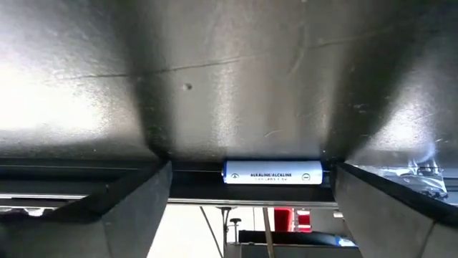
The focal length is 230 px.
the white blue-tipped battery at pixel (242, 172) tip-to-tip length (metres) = 0.05
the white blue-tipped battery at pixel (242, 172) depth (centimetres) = 11
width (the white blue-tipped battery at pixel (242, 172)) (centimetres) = 1
